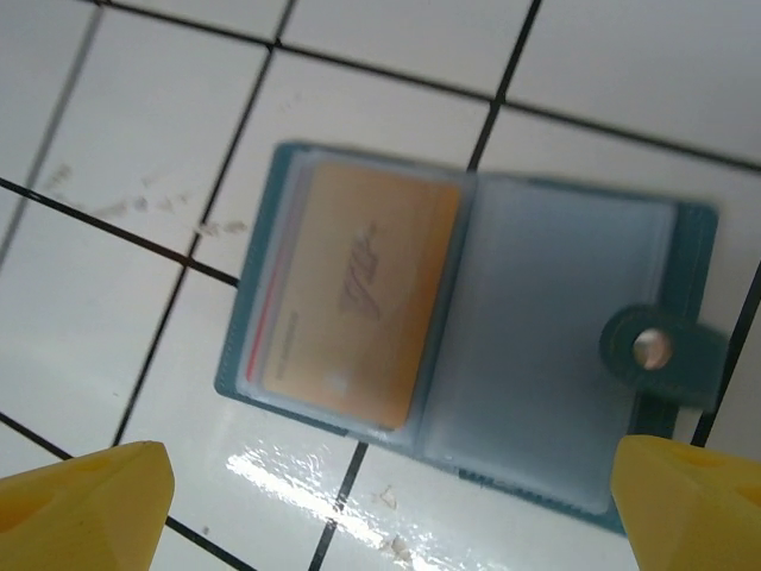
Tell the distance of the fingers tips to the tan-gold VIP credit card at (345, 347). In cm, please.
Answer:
8 centimetres
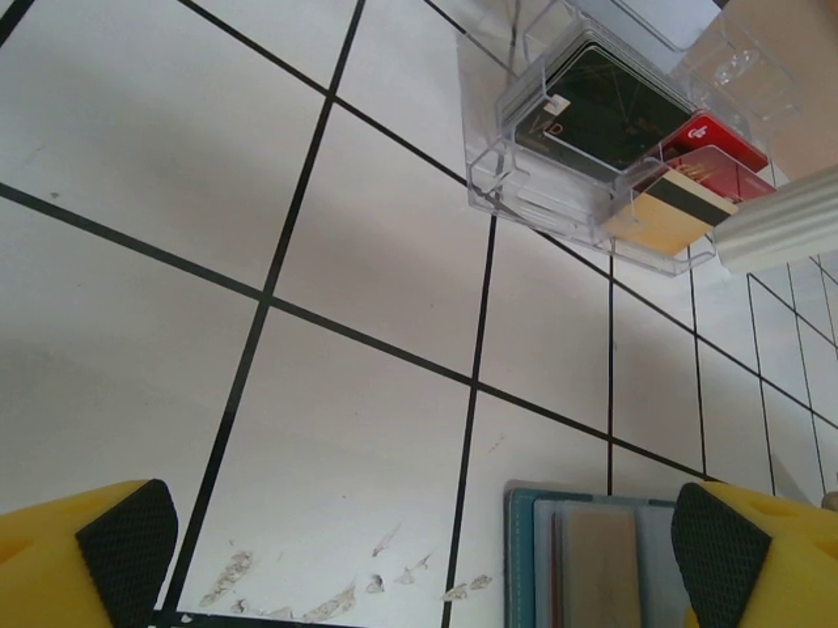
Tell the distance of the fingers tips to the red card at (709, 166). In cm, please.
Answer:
28 centimetres
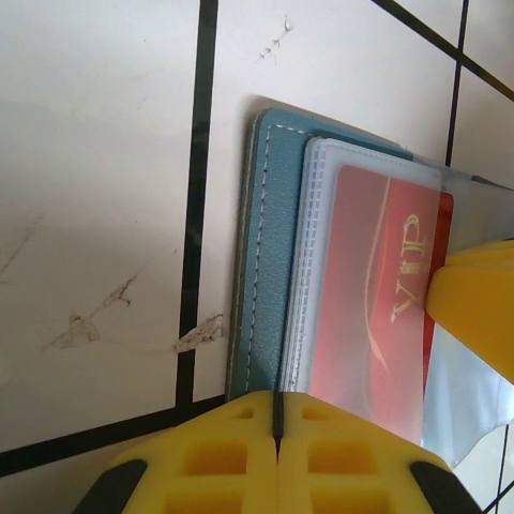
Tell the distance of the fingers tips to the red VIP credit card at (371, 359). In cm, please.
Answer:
3 centimetres
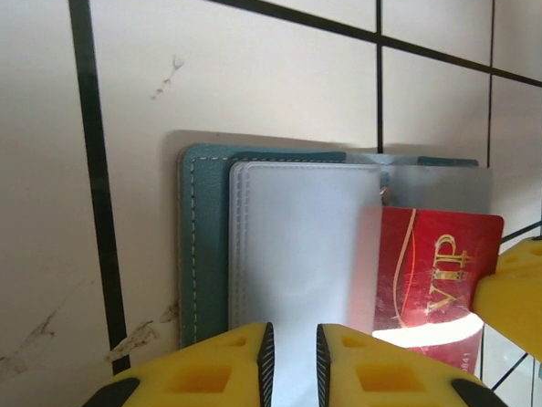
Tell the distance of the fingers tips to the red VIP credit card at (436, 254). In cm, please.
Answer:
6 centimetres
